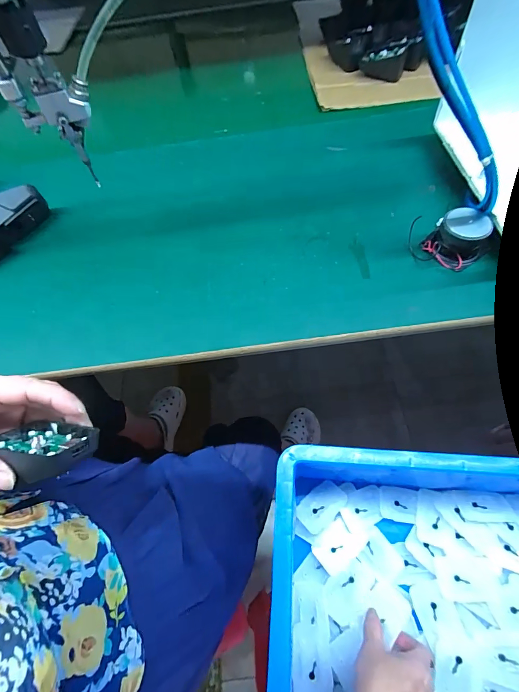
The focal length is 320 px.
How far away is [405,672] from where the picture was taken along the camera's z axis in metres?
0.304

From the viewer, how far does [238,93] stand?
4.119 feet

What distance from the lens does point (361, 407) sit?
1.041 m

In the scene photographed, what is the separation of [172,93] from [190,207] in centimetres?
123.1

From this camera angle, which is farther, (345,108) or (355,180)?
(345,108)

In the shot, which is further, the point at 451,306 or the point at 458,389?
the point at 458,389

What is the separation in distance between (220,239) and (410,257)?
20.8cm

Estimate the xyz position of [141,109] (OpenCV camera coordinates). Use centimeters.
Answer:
(-49.6, -98.9, 136.0)

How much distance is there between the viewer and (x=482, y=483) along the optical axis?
0.444 meters

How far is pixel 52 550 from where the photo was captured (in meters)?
0.274

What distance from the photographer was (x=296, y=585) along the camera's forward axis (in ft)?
1.370

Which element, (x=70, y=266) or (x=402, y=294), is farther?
(x=70, y=266)

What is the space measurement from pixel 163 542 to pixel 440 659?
1.109ft

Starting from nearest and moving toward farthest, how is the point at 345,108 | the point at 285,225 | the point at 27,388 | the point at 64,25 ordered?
the point at 27,388 < the point at 285,225 < the point at 345,108 < the point at 64,25

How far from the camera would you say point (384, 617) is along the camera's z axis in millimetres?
386

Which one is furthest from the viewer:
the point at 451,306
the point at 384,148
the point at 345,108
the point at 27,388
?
the point at 345,108

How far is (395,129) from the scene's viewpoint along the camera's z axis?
1.442ft

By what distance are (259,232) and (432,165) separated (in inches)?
9.09

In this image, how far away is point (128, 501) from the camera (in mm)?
414

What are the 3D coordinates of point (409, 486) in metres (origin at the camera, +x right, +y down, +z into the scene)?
(0.214, 0.200, 0.463)

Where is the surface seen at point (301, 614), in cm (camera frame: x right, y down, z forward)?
(5.2, 32.8, 39.7)

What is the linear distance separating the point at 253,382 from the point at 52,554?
2.756ft

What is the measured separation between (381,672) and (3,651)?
317 mm
